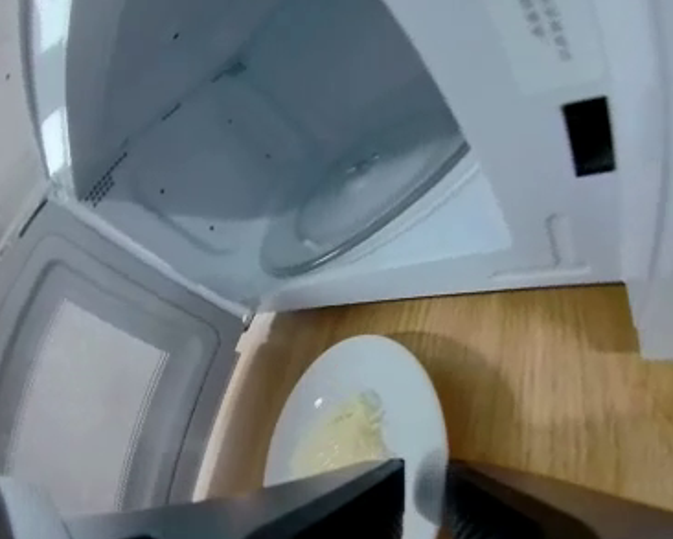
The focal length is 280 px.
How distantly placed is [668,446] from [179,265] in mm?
369

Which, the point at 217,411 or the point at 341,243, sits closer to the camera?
the point at 341,243

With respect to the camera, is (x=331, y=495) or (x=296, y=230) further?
(x=296, y=230)

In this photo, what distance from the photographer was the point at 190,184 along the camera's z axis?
29.7cm

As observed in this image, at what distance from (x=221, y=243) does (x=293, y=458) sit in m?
0.230

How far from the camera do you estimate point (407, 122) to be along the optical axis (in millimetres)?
255

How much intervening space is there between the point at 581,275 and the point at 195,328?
31.7 centimetres

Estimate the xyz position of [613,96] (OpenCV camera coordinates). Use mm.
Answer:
(57, -45, 40)

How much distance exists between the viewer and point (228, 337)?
0.298 m

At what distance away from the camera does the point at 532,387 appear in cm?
9.4

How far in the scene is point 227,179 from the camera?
1.069 ft

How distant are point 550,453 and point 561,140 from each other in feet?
0.376

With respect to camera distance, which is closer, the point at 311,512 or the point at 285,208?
the point at 311,512

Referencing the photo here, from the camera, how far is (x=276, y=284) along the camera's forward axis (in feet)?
0.768

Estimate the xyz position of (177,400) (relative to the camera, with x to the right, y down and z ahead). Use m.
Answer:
(-0.163, 0.118, 0.253)

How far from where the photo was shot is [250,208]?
339 millimetres

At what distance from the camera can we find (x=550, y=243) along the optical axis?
0.272 feet
